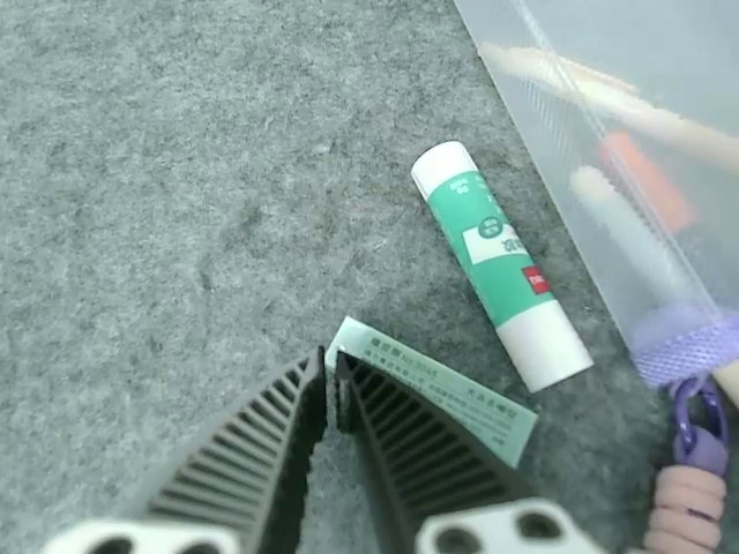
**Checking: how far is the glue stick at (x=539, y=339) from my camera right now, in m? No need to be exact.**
0.14

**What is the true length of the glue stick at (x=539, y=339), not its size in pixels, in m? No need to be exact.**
0.08

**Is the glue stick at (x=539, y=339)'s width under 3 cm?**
yes

